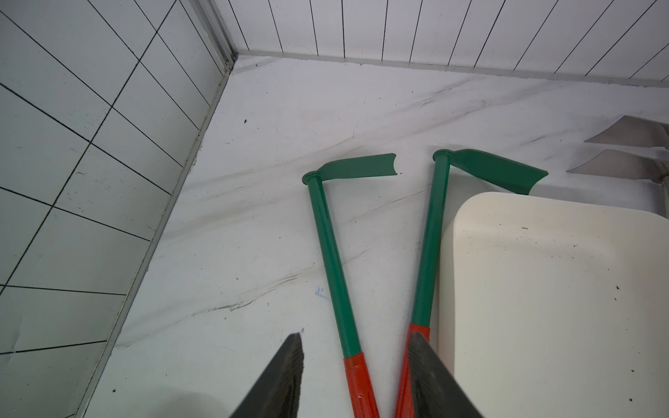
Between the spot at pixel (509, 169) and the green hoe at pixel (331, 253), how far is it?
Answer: 257 mm
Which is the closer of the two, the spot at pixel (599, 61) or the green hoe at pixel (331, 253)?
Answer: the green hoe at pixel (331, 253)
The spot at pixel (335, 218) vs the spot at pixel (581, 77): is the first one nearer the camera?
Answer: yes
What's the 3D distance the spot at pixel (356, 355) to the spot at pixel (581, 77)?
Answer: 588 mm
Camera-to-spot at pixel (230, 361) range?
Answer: 279 mm
